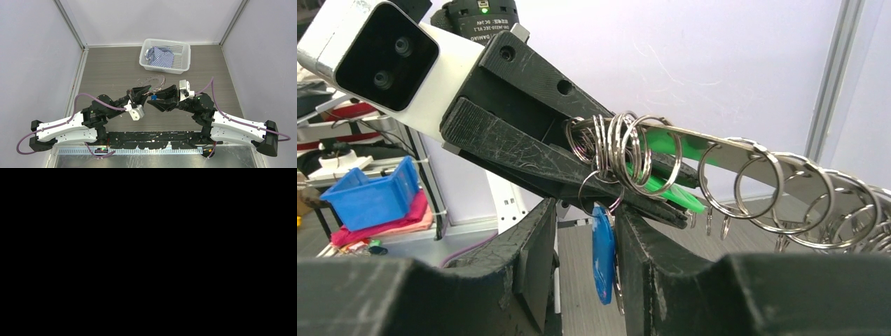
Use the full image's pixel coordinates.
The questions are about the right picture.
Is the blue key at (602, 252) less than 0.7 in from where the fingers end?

No.

